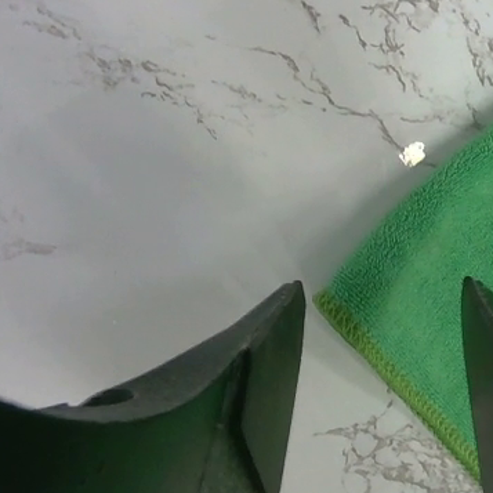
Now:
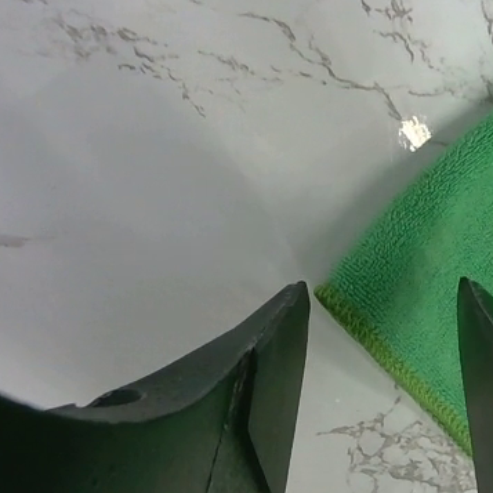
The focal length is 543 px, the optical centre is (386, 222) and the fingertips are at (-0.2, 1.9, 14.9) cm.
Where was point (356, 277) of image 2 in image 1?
[350, 285]
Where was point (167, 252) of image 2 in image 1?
[177, 259]
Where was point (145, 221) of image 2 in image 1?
[159, 232]
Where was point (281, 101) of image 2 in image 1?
[284, 126]
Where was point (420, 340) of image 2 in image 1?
[410, 345]
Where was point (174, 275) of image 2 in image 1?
[182, 281]
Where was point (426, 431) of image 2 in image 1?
[416, 434]
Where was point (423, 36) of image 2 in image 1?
[414, 68]
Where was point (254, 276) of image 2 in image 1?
[253, 282]
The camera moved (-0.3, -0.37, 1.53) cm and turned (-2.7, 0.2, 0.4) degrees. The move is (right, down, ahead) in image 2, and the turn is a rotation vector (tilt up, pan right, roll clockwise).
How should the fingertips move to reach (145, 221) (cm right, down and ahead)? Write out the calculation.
Same point in image 1: (159, 232)
Lens distortion: small
Without the rotation = (159, 232) rotated by (2.7, -0.2, -0.4) degrees = (157, 208)
Parallax in y = 208 - 221 = -13 px
Pixels from centre = 208 - 222 = -14 px
Depth = (focal length * move down - pixels from centre * move ahead) / parallax = (543 * (-0.37) - (-14) * 1.53) / (-13) = (-200.91 - (-21.42)) / (-13) = -179.49 / (-13) = 13.8 cm
Right of the camera = (x - centre x) * depth / focal length = (145 - 386) * 13.8 / 543 = -6.1 cm
Down from the camera = (y - centre y) * depth / focal length = (221 - 222) * 13.8 / 543 = 0.0 cm
Offset = (right, down, depth) - fingertips = (-6.1, 0.0, 13.8) - (-0.2, 1.9, 14.9) = (-5.9, -1.9, -1.1) cm
Would closing now pinch that exact spot? no
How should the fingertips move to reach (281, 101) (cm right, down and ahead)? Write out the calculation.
Same point in image 1: (284, 126)
Lens distortion: small
Without the rotation = (284, 126) rotated by (2.7, -0.2, -0.4) degrees = (280, 100)
Parallax in x = 280 - 281 = -1 px, too small to triangulate
Depth by eye: about 15.1 cm
Right of the camera = (x - centre x) * depth / focal length = (281 - 386) * 15.1 / 543 = -2.9 cm
Down from the camera = (y - centre y) * depth / focal length = (101 - 222) * 15.1 / 543 = -3.4 cm
Offset = (right, down, depth) - fingertips = (-2.9, -3.4, 15.1) - (-0.2, 1.9, 14.9) = (-2.7, -5.3, 0.2) cm
Would closing now pinch that exact spot? no
